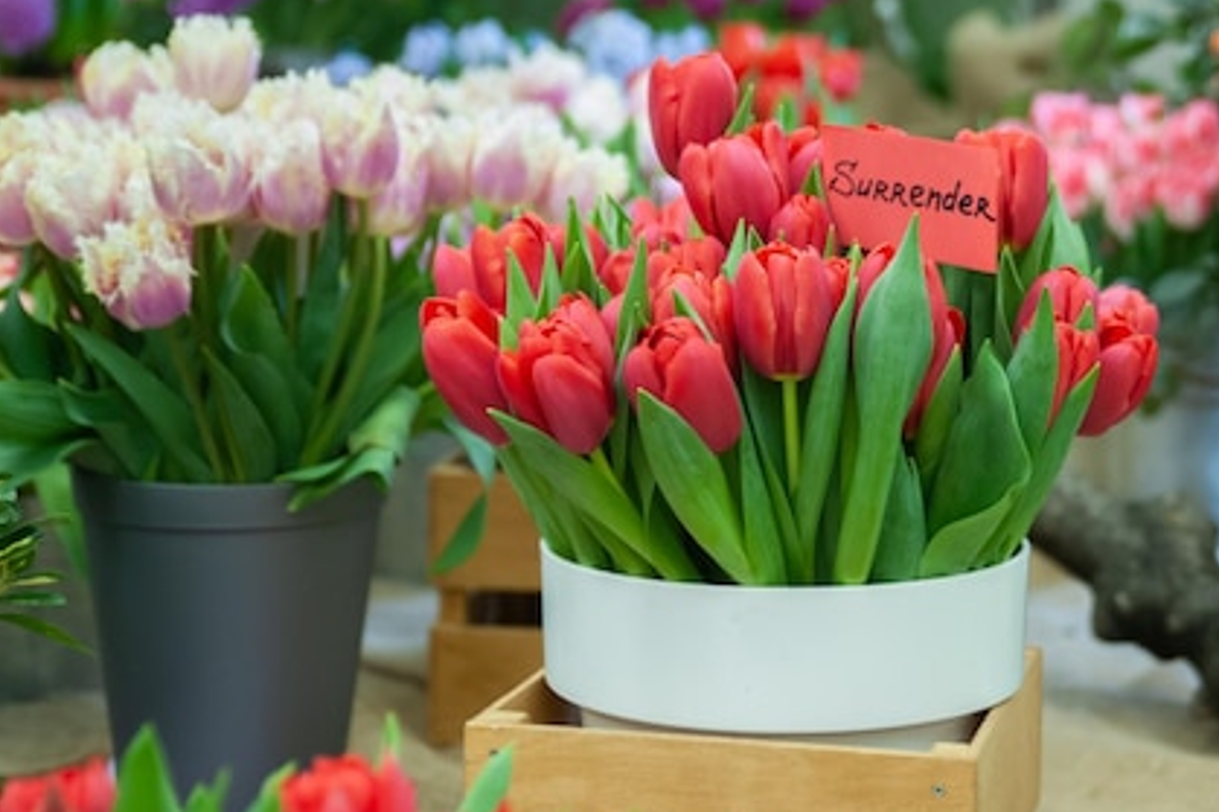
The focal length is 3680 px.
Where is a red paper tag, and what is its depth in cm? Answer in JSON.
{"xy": [912, 190], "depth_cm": 203.3}
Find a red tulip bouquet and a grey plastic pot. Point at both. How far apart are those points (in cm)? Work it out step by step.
Red tulip bouquet: pixel (789, 350), depth ≈ 190.1 cm
Grey plastic pot: pixel (228, 621), depth ≈ 237.4 cm
Gap across the image ≈ 40.4 cm
Depth gap = 237.4 − 190.1 = 47.3 cm
Distance = √(gap across the image² + depth gap²) = √(40.4² + 47.3²) = 62.2 cm
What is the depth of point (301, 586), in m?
2.400
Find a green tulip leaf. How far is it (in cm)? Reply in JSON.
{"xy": [882, 400], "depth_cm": 190.6}
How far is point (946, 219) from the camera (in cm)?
203.1
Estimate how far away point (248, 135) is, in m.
2.296
